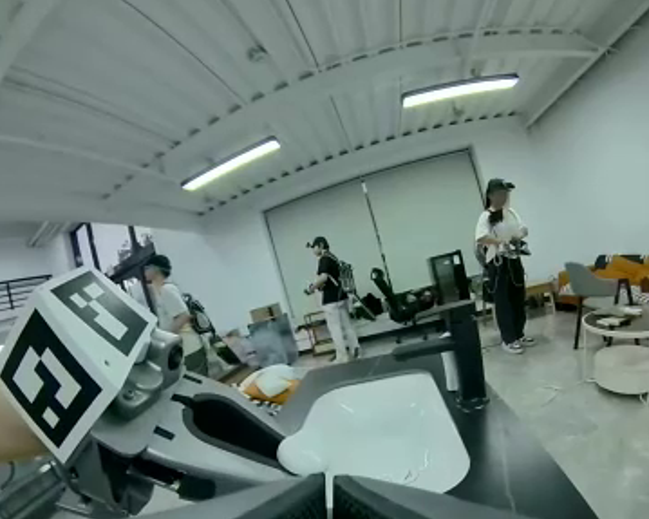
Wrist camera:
- Where along the depth axis is the surface at (221, 136), counting from the camera? I need it in meters. A rough figure will do. Leave out the unit.
= 3.1
- Quick one: depth of the surface at (380, 295)? I need it in meters. A rough figure will do. Leave out the unit.
= 4.5
- quick check: the surface at (498, 131) or the surface at (349, 481) closer to cam?
= surface at (349, 481)
- For this image, is the camera closer to the surface at (440, 299) or not, when compared with the surface at (174, 105)?
= No
- What's the distance to the surface at (378, 188) from the camera position? I need it in meters. A rough figure will do. Leave out the unit.
= 4.6
